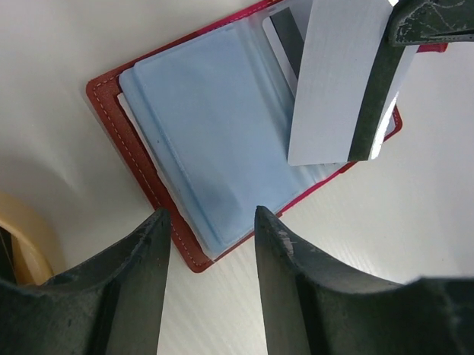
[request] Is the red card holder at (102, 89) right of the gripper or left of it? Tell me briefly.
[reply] Left, judging by the image.
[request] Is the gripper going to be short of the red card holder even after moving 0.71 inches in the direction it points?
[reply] yes
